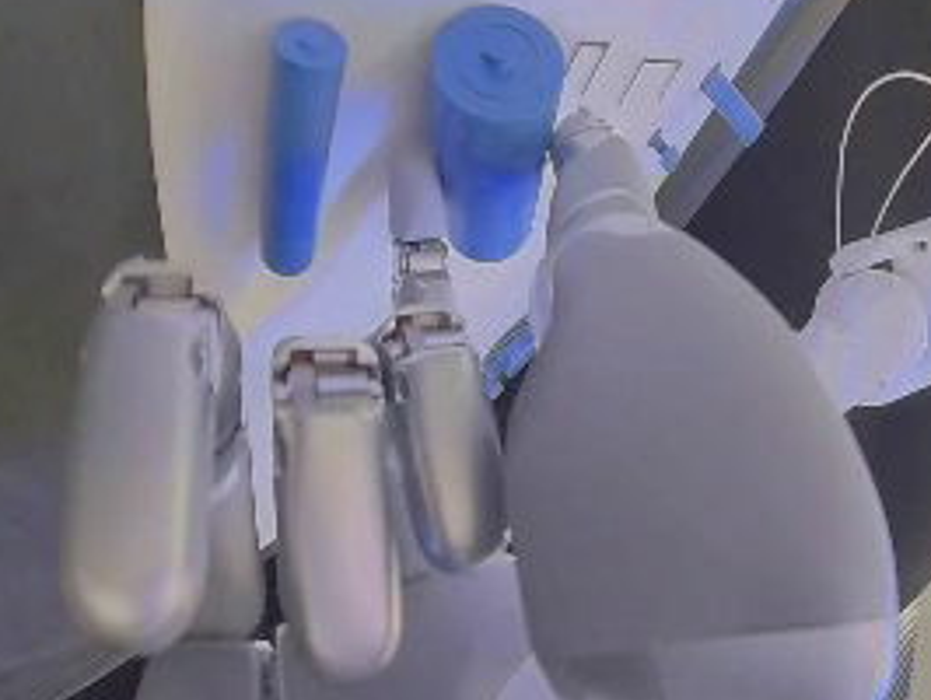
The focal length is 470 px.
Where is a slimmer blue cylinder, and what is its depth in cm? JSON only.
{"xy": [299, 138], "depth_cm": 8.2}
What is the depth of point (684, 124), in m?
0.32
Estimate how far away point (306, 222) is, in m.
0.10
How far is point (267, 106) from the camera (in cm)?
8.1
